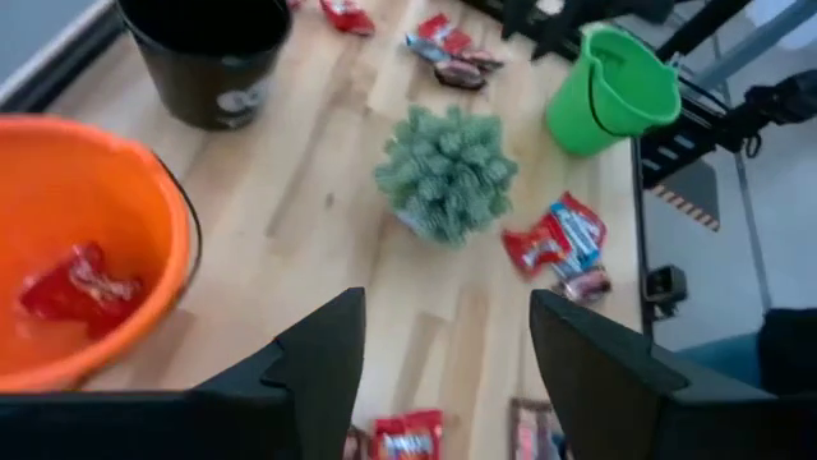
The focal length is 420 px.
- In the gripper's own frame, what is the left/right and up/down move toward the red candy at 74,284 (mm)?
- 274 mm left, 90 mm down
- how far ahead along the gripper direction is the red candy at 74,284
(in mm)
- 189 mm
